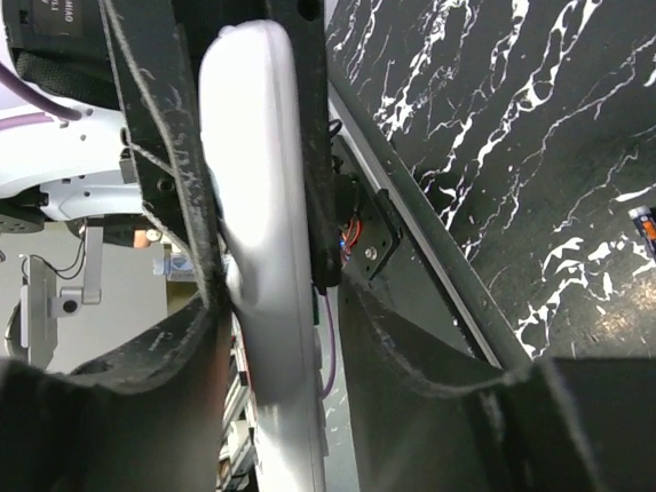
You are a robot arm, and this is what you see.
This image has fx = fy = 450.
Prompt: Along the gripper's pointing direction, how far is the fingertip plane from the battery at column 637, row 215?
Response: 8.4 cm

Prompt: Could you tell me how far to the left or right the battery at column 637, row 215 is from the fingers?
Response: right 19.7 cm

